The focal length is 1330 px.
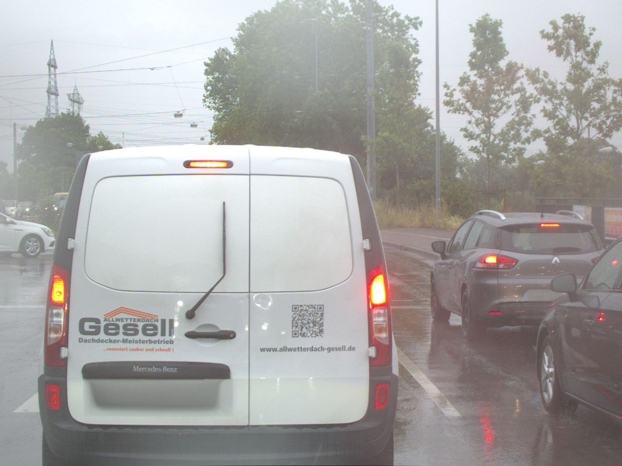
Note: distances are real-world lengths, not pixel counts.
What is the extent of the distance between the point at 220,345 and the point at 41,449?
935 millimetres

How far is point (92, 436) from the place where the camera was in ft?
20.1

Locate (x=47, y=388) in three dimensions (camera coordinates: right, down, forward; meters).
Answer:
(-1.22, 0.72, 6.17)

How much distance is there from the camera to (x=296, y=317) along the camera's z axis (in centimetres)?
617

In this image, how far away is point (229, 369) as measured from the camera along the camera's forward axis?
241 inches

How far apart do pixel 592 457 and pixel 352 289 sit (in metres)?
2.81

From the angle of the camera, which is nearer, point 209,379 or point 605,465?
point 209,379

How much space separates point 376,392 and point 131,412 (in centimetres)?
114

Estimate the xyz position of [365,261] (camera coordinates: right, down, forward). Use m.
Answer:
(0.26, 0.13, 6.23)

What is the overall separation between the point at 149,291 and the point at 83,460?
0.83m

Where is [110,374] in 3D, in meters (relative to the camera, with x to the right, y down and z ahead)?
(-0.93, 0.66, 6.20)

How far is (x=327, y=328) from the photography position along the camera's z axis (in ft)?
20.4

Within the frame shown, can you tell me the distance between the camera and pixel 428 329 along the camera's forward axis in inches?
247

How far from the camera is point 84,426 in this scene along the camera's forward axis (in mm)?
6124

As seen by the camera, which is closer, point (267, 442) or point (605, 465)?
point (267, 442)

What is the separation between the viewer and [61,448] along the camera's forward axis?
6128 millimetres

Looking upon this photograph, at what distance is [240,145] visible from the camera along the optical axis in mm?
6203

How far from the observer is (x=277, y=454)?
6087mm

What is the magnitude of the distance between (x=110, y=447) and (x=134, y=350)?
458 mm

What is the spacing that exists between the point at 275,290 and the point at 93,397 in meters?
0.98
